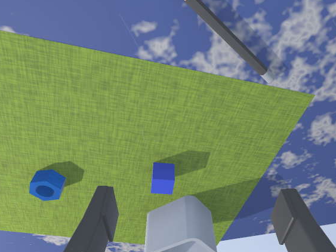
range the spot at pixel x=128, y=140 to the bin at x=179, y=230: 142 millimetres.
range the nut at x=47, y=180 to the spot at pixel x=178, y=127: 184 millimetres.
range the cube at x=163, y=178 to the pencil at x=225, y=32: 183 millimetres.
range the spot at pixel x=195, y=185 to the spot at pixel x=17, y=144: 240 millimetres.
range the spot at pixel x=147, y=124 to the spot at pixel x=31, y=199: 230 millimetres.
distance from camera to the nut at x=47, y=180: 322 millimetres.
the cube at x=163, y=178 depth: 308 millimetres.
